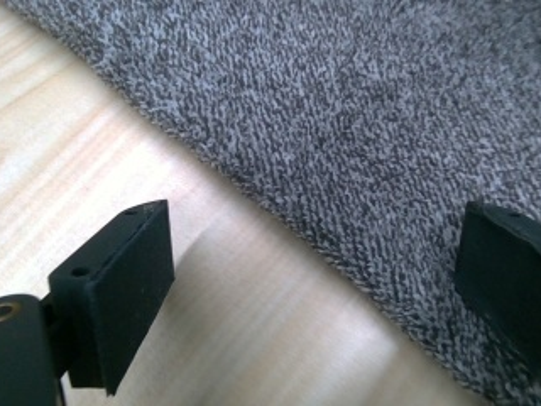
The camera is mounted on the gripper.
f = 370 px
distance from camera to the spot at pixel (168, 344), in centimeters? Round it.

Roughly 10 centimeters from the viewpoint.

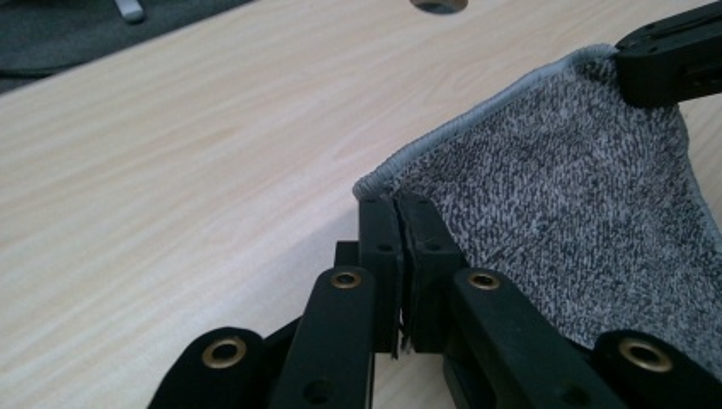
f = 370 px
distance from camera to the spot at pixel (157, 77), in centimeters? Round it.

Roughly 25 centimeters from the viewpoint.

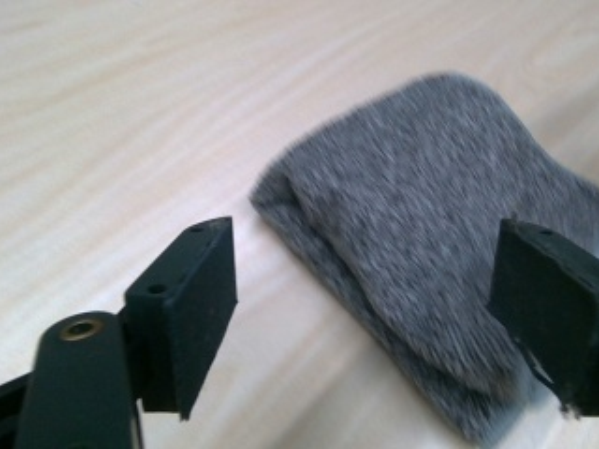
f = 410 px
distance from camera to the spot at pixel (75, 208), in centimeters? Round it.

Roughly 19 centimeters from the viewpoint.

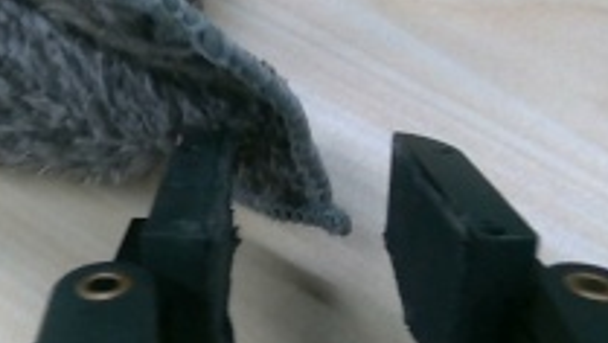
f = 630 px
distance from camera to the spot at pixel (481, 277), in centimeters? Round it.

Roughly 7 centimeters from the viewpoint.

